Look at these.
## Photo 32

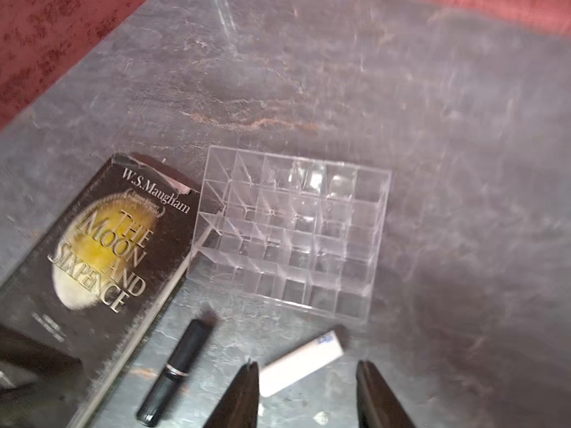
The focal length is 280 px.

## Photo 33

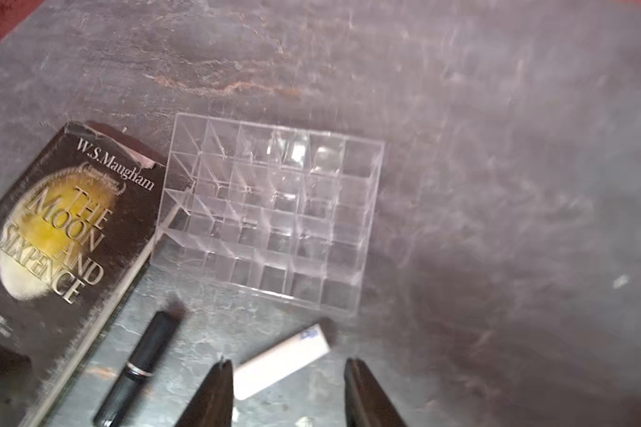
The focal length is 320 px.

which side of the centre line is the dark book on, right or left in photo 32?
left
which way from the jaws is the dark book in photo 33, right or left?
left
